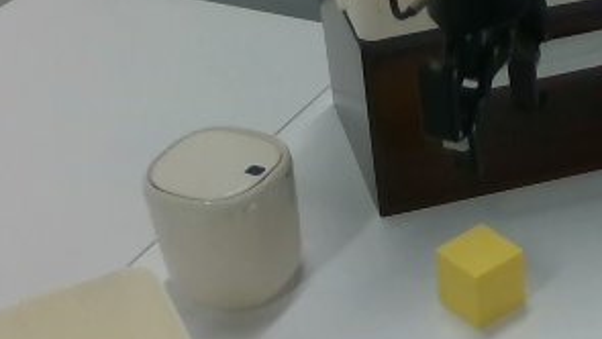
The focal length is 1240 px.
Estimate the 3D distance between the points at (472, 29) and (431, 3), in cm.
3.5
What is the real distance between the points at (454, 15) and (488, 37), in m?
0.043
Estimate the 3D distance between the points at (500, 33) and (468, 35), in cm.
4.4
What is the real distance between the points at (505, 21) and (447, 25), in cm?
4.0
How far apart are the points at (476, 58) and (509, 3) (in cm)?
4.9
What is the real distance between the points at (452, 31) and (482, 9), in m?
0.030
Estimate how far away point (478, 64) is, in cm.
88.0
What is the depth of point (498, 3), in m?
0.845
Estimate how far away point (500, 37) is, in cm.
89.9
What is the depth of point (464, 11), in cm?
84.7
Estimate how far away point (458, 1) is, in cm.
84.4
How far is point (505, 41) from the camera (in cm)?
90.6
